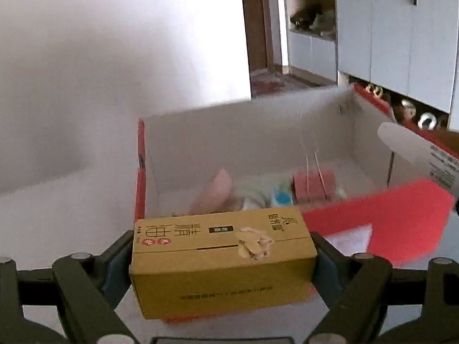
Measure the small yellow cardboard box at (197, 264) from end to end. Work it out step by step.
Physical size ~ 6.2 cm
Edges: (129, 271), (316, 254)
Size in the image = sqrt((316 - 129)**2 + (271 - 254)**2) = 188 px
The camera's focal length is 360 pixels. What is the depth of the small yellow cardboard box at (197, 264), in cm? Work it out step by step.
Depth = focal length * physical size / size in the image = 360 * 6.2 / 188 = 11.9 cm
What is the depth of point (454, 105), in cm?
165.3
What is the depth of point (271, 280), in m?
0.119
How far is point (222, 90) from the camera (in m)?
1.292
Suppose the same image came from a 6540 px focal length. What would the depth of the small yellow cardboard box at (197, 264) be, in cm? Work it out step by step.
Depth = focal length * physical size / size in the image = 6540 * 6.2 / 188 = 215.7 cm
